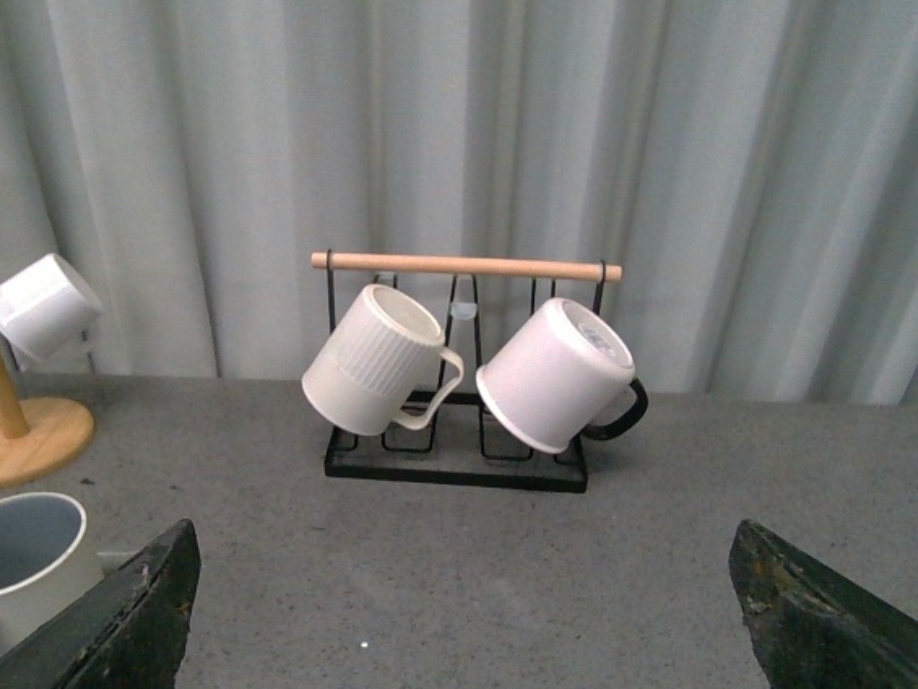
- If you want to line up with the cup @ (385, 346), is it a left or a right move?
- left
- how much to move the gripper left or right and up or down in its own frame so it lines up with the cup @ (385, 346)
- 1.9 cm left, 14.0 cm down
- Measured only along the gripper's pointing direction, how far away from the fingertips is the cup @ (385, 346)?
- around 35.1 cm
